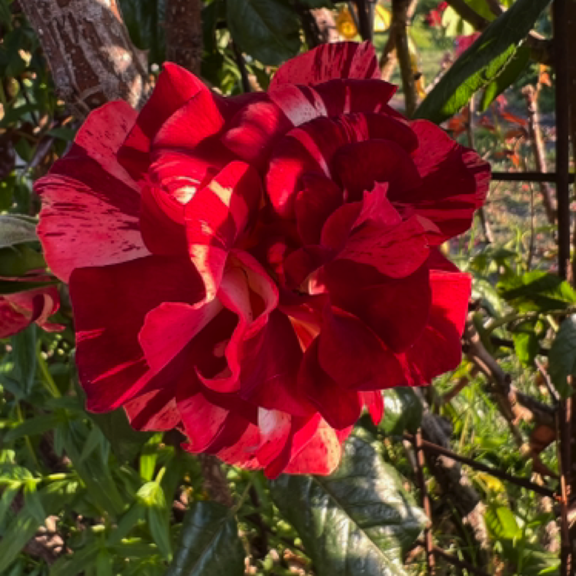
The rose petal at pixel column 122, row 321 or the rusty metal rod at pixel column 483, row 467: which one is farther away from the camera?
the rusty metal rod
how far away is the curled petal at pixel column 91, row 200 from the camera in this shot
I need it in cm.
20.4 cm
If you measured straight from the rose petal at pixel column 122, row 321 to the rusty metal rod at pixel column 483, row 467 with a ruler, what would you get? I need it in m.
0.183 m
